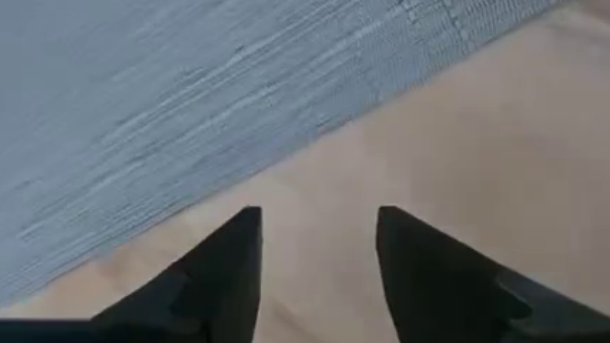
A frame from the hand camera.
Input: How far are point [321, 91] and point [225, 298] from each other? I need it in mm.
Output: 100mm
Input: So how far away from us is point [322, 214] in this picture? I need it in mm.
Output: 150mm
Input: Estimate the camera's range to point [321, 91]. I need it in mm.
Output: 153mm
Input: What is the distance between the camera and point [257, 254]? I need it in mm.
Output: 90mm
